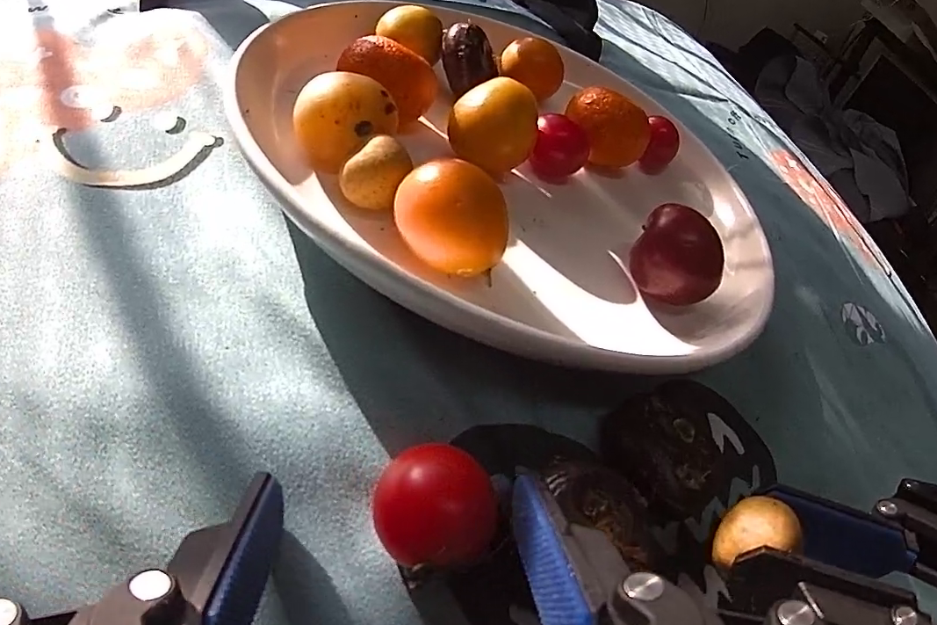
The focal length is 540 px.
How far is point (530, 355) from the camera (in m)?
0.141
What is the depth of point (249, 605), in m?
0.085
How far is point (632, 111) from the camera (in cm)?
23.2
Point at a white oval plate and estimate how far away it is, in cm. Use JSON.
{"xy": [738, 322], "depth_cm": 17.9}
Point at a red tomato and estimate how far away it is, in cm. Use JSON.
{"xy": [436, 504], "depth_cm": 11.5}
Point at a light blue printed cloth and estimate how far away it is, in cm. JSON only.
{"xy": [3, 331], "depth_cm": 12.7}
